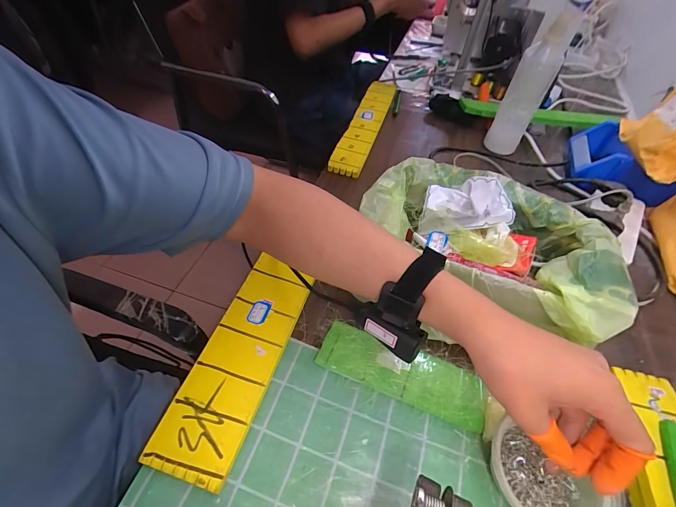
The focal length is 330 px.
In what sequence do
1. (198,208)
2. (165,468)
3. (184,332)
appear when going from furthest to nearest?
(184,332), (165,468), (198,208)

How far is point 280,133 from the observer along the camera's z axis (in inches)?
40.18

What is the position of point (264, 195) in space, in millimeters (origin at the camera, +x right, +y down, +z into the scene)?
(-65, -51, 294)

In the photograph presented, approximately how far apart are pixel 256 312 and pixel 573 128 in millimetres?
714

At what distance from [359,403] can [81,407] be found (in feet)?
0.845

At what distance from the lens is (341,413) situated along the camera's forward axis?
34.0 cm

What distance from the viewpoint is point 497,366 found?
0.243 meters

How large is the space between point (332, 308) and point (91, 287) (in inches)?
13.02

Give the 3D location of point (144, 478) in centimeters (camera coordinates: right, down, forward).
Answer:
(-17.4, 20.2, 29.9)

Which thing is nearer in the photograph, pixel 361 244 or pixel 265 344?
pixel 361 244

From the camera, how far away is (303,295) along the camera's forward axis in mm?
409

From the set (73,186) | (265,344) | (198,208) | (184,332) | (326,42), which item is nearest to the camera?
(73,186)

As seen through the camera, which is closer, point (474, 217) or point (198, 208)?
point (198, 208)

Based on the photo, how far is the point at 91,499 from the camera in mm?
318

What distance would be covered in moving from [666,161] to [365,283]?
0.524m

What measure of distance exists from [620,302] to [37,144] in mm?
471

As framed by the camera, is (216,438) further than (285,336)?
No

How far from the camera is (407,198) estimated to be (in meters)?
0.434

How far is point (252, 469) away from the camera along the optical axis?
0.308 meters

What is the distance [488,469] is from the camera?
0.318 m

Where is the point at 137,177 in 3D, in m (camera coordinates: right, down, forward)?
(-0.141, -0.054, 0.234)

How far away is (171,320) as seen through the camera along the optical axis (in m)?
0.440

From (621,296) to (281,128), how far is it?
3.001ft
